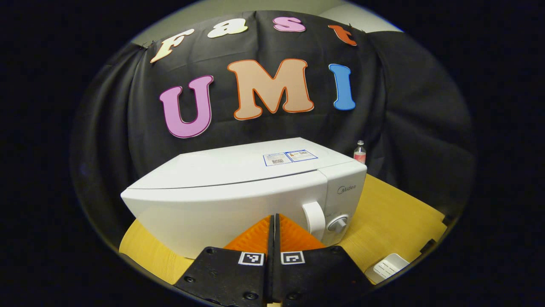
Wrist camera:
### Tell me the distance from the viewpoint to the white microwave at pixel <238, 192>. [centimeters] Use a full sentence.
From where the picture was taken, the white microwave at pixel <238, 192> is about 12.7cm away.

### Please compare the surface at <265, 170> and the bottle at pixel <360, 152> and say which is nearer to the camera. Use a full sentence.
Of the surface at <265, 170> and the bottle at pixel <360, 152>, nearest the camera position is the surface at <265, 170>.

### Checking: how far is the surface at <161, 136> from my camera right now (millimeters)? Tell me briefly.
The surface at <161, 136> appears at a camera distance of 493mm.

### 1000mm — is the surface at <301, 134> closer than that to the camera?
yes

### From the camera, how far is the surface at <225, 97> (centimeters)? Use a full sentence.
The distance from the camera to the surface at <225, 97> is 48.7cm.

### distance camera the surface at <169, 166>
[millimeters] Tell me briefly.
The surface at <169, 166> lies at roughly 230mm from the camera.

